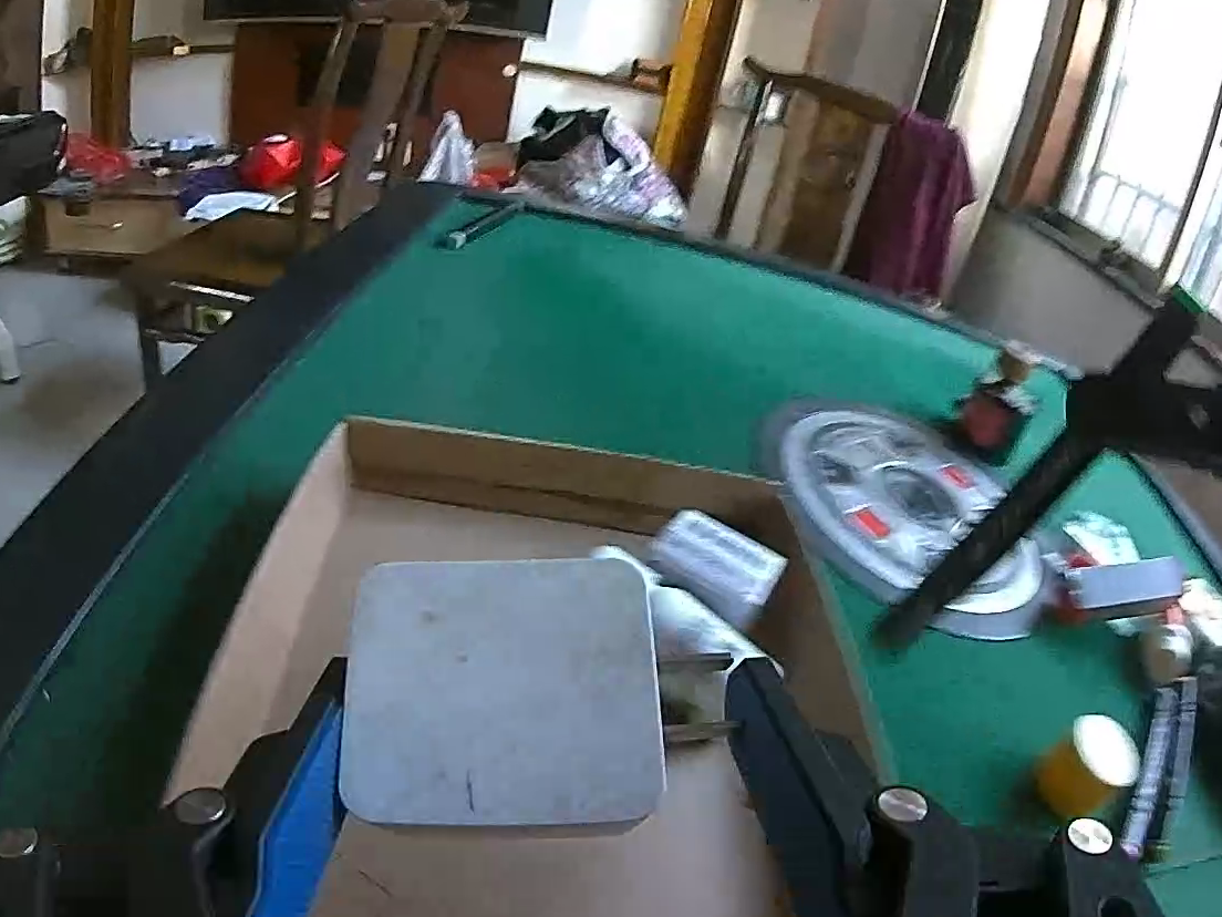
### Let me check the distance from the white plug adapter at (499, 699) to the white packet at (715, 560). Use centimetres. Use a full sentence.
As the crow flies, the white plug adapter at (499, 699) to the white packet at (715, 560) is 16.9 centimetres.

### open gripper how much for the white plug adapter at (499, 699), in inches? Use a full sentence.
To grasp the white plug adapter at (499, 699), the gripper must open about 1.9 inches.

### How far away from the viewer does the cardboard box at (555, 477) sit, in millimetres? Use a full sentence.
The cardboard box at (555, 477) has a depth from the camera of 296 millimetres.

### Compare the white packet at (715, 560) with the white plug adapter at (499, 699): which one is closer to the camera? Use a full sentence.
For the white packet at (715, 560) versus the white plug adapter at (499, 699), closer to the camera is the white plug adapter.

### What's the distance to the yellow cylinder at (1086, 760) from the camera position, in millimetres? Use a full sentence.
The yellow cylinder at (1086, 760) appears at a camera distance of 200 millimetres.

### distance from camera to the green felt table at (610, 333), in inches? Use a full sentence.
Seen from the camera, the green felt table at (610, 333) lies at a depth of 19.1 inches.

